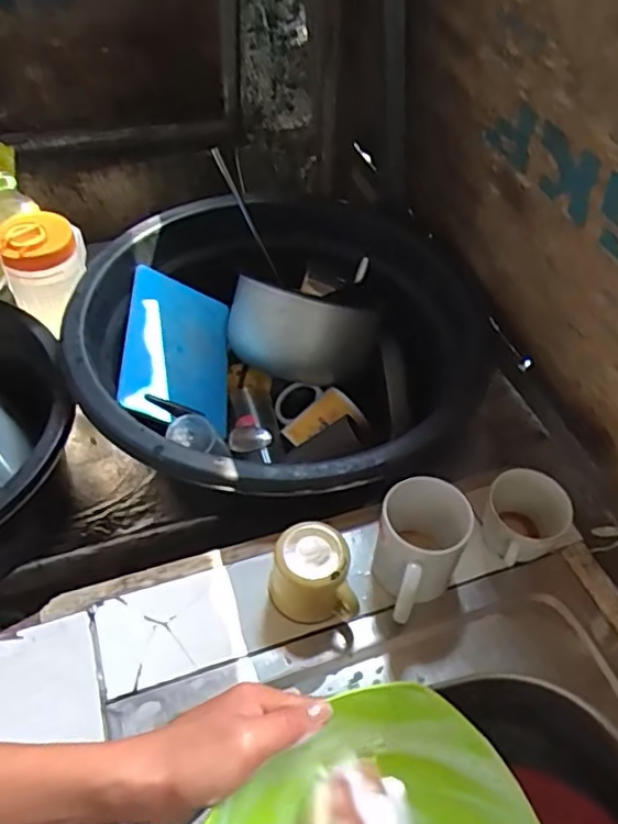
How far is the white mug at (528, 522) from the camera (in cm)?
63.8
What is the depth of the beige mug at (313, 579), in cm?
59.3
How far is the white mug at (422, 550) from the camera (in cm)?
59.9
